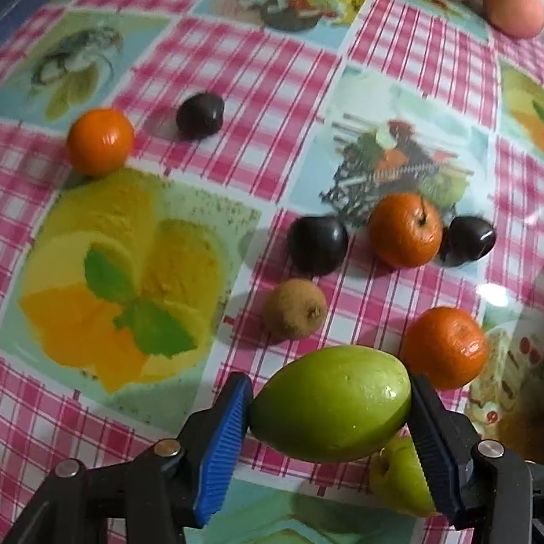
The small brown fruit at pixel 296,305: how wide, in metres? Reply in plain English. Somewhere near 0.027 metres.
